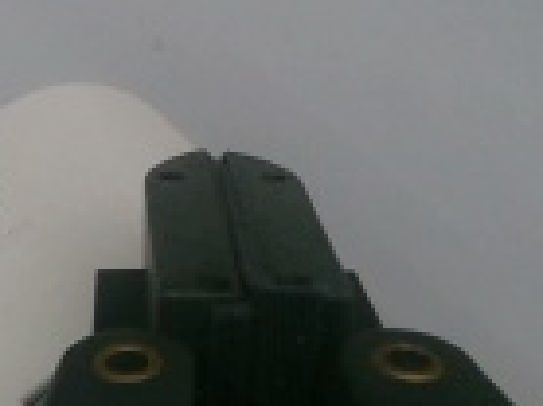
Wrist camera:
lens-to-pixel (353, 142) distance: 16.7 centimetres.
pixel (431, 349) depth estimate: 7.7 centimetres.
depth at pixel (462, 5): 18.8 centimetres.
